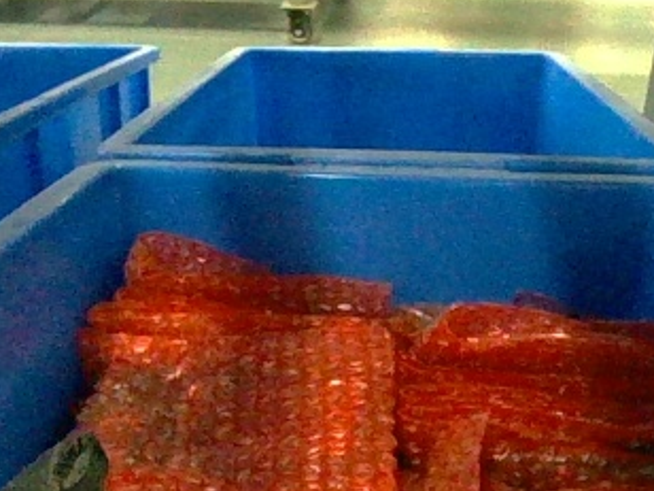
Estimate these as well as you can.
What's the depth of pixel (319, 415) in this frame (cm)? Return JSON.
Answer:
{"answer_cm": 34.7}
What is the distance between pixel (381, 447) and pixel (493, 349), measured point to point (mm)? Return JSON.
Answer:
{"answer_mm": 78}
